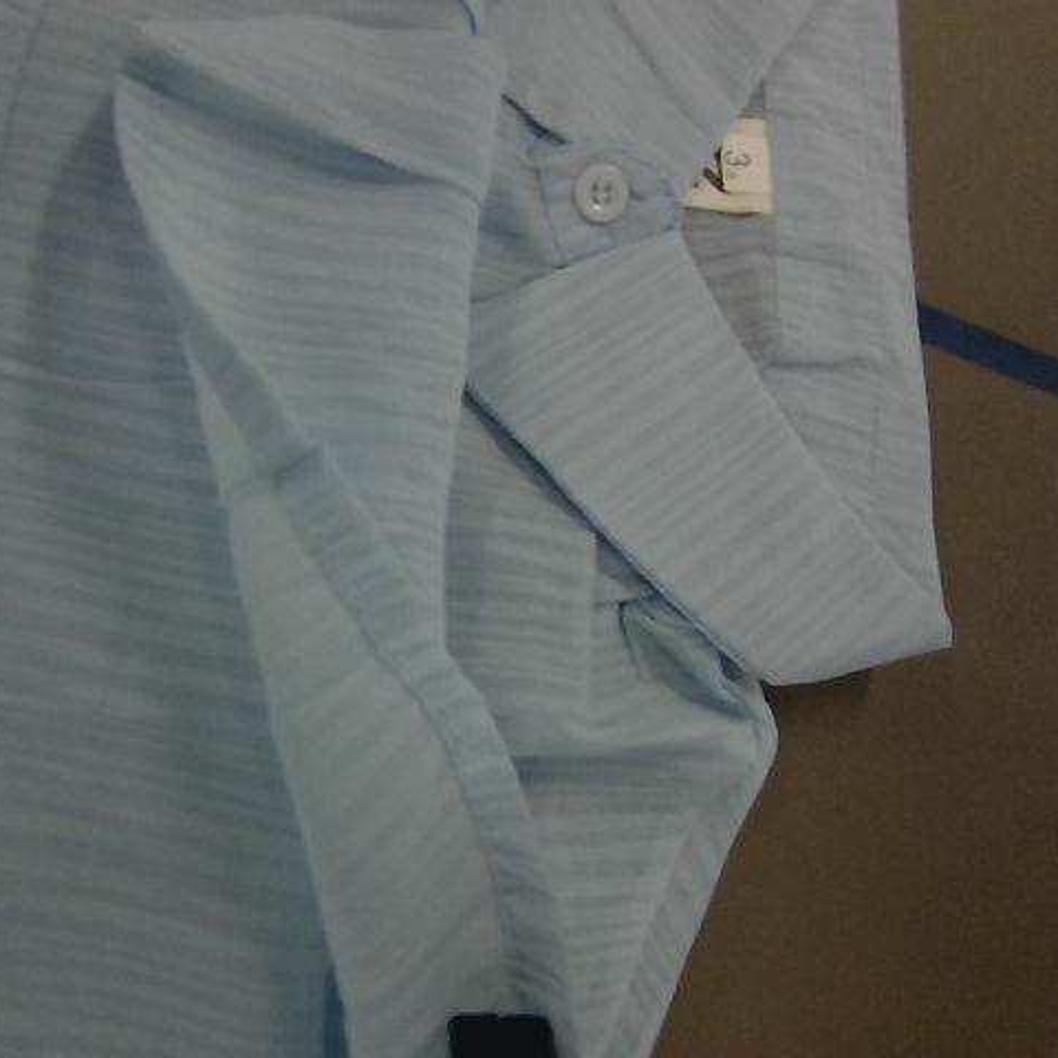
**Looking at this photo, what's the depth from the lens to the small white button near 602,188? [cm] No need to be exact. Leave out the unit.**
22

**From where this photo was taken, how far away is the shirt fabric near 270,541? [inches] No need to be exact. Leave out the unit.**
7

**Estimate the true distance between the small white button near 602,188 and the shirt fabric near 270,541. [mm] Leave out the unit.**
109

